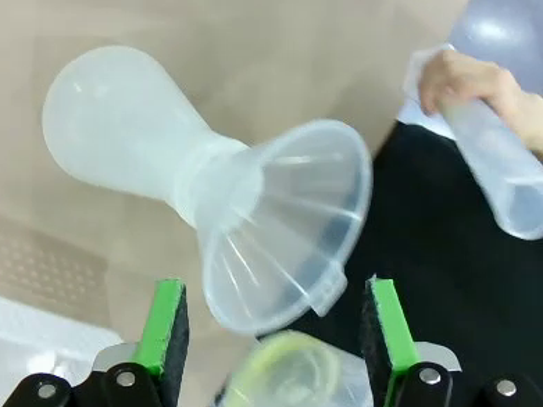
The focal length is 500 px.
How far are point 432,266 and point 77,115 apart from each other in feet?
1.187

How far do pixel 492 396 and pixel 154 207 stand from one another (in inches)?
14.17

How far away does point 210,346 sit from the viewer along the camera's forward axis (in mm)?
538

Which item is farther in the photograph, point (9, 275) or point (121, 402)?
point (9, 275)

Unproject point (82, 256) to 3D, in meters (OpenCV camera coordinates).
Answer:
(-0.155, 0.045, 0.396)

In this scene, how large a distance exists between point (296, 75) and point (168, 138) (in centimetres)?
23.7

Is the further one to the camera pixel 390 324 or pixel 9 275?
pixel 9 275

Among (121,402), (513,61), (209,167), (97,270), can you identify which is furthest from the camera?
(513,61)

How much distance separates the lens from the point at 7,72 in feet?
0.995

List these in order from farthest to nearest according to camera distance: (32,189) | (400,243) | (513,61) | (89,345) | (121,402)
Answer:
1. (513,61)
2. (400,243)
3. (89,345)
4. (32,189)
5. (121,402)

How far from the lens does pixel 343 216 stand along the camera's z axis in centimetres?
25.0

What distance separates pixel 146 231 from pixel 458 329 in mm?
300

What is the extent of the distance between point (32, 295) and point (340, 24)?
377 mm

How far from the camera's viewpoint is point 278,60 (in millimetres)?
442

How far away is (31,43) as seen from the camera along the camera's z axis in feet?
1.002

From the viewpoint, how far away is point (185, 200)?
0.234 m

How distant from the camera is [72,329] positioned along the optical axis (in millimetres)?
391

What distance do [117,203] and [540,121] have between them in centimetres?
39.5

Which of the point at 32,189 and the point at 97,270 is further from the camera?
the point at 97,270

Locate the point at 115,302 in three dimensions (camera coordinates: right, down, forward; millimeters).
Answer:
(-139, 90, 434)

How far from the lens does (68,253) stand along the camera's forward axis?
1.269ft

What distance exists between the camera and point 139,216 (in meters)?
0.417

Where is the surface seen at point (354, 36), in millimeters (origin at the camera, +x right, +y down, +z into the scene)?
(86, -169, 489)
